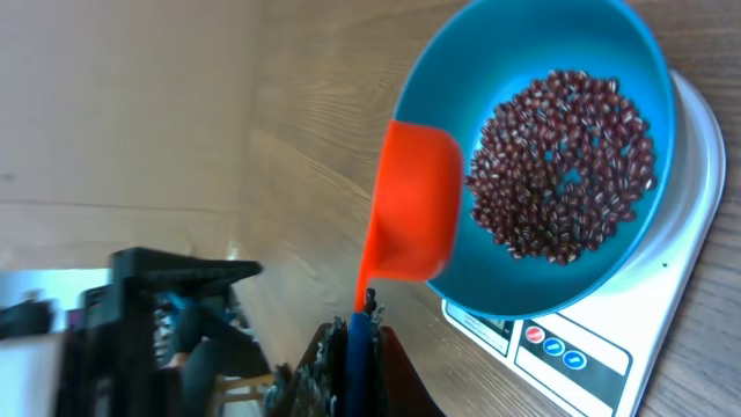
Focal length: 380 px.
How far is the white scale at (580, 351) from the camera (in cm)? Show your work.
Actual size: about 17.5 cm
Opposite edges: (520, 375), (725, 171)
Apparent size = sqrt((725 - 520)^2 + (375 - 171)^2) = 289 px
Distance = focal length * actual size / apparent size = 380 * 17.5 / 289 = 23.0 cm
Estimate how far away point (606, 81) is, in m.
0.201
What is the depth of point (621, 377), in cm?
21.1
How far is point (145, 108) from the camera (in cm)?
78.3
